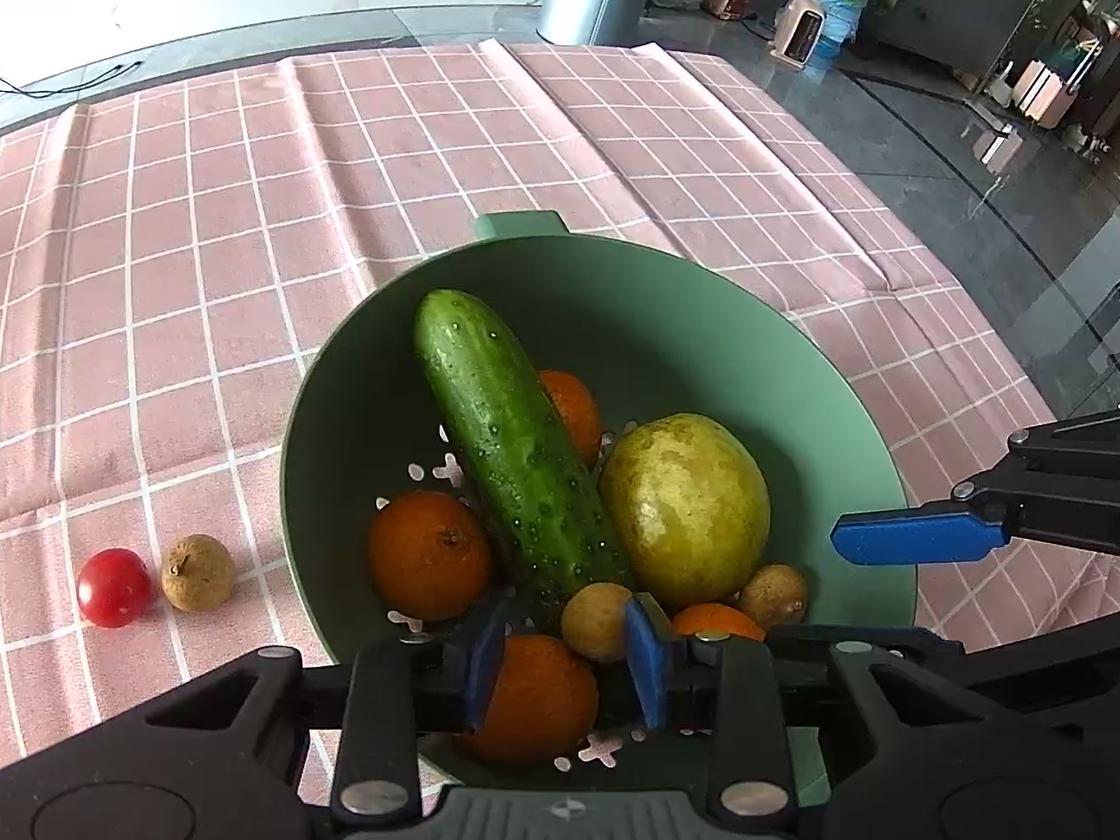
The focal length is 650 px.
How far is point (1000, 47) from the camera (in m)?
2.264
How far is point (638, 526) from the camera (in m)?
0.208
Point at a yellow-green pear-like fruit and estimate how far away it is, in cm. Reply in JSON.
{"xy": [683, 505], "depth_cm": 20.4}
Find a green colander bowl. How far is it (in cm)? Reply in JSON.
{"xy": [736, 328], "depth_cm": 23.6}
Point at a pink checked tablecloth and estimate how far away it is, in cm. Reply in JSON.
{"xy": [131, 310], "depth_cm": 25.0}
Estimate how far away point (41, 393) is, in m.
0.216
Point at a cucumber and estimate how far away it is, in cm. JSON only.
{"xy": [511, 432], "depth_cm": 18.8}
